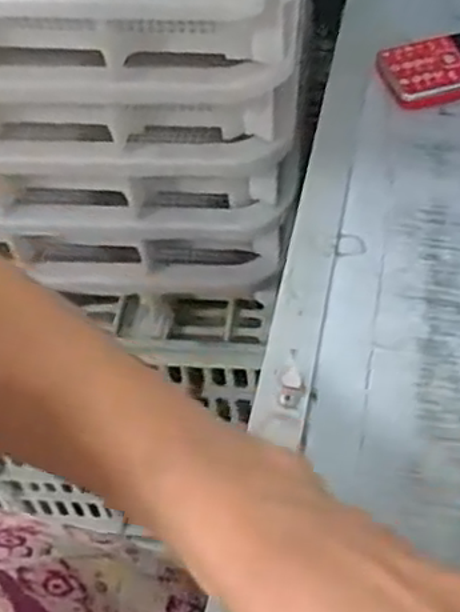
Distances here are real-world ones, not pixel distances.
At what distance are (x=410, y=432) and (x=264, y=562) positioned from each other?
0.132 metres

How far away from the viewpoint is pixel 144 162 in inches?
20.93

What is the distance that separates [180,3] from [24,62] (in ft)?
0.441

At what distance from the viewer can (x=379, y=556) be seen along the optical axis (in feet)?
0.804

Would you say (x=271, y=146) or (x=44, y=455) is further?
(x=271, y=146)

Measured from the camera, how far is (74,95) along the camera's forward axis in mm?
492

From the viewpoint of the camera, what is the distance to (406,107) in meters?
0.481

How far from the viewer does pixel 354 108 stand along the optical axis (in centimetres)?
49.0

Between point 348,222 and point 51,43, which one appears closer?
point 348,222

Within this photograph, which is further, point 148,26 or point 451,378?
point 148,26

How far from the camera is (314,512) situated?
0.257m

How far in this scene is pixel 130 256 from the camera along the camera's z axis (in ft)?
2.134

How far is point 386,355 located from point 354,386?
2.4cm

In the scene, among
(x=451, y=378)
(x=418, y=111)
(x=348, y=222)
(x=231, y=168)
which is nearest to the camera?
(x=451, y=378)

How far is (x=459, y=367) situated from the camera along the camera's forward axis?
374 millimetres

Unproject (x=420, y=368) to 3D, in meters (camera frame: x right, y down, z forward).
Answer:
(0.090, 0.029, 0.376)

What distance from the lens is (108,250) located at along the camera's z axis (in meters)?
0.644

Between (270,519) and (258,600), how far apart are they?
24 millimetres

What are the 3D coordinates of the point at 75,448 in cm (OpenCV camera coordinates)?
(-5.4, 5.0, 29.0)

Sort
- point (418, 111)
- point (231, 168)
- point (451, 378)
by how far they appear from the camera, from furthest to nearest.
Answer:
point (231, 168) > point (418, 111) > point (451, 378)

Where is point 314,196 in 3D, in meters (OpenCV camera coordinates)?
(0.048, -0.062, 0.446)

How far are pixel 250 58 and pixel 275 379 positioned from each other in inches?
8.30

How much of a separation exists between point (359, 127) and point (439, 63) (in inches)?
2.70
